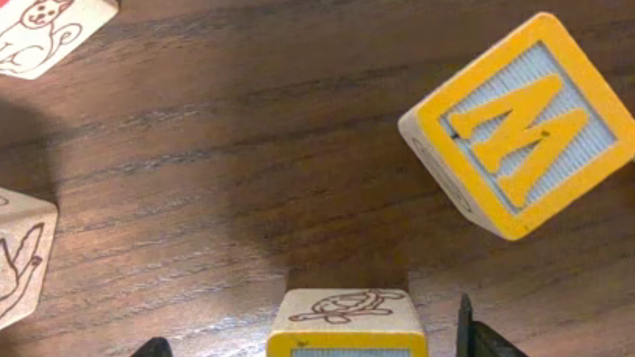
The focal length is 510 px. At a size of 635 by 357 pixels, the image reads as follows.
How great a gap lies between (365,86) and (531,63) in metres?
0.041

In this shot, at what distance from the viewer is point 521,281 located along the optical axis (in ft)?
0.395

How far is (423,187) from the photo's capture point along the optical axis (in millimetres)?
121

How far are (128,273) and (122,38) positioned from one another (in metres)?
0.058

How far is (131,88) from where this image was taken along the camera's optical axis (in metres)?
0.124

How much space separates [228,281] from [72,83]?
0.206ft

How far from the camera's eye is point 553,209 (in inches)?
3.51

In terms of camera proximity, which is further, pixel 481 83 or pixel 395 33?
pixel 395 33

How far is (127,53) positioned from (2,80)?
0.109 feet

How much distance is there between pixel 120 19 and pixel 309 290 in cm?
8.1

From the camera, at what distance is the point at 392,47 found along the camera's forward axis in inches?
4.73

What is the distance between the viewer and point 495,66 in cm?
8.9

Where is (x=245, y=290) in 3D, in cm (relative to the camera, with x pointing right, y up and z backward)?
(-1.8, -2.8, -12.4)

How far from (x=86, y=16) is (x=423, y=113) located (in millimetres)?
81

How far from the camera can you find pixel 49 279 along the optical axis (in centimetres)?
12.7

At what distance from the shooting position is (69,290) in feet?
0.415

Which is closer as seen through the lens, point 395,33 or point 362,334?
point 362,334

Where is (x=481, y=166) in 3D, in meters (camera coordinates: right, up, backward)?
(0.029, 0.002, -0.090)

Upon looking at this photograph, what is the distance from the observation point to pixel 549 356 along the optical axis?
0.121 metres

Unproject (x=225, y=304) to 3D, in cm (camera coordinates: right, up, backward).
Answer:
(-2.3, -3.1, -12.4)

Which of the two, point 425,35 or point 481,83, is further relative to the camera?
point 425,35
